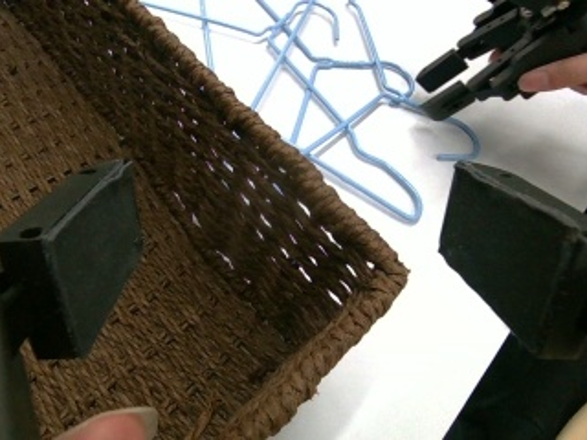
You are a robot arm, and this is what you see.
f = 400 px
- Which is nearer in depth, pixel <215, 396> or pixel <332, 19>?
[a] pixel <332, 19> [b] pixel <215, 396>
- b
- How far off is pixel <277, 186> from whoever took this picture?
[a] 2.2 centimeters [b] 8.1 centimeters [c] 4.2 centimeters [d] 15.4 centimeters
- d
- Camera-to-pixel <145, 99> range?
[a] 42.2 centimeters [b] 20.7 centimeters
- b
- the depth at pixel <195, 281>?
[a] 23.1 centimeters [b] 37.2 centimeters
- a
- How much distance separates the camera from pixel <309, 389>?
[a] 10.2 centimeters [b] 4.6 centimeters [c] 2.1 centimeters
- a
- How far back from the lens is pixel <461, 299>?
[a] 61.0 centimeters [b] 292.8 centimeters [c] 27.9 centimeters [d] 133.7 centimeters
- c
